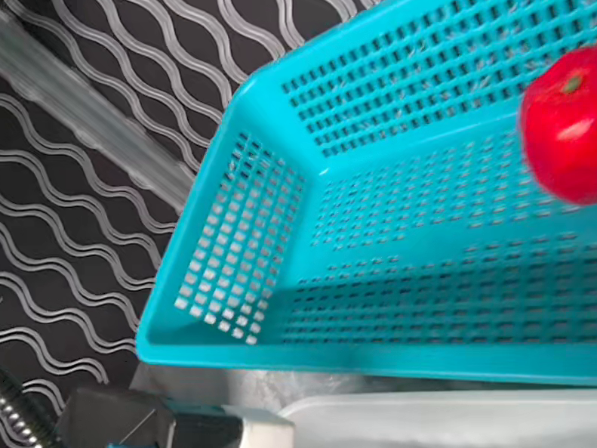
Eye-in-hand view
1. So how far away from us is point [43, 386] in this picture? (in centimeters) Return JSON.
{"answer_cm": 54.7}
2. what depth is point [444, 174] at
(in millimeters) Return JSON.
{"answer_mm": 406}
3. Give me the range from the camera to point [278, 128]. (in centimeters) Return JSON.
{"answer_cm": 49.0}
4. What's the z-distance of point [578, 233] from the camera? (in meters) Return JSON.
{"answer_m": 0.306}
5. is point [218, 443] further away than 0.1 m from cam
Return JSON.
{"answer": true}
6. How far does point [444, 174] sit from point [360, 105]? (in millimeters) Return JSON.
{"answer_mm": 92}
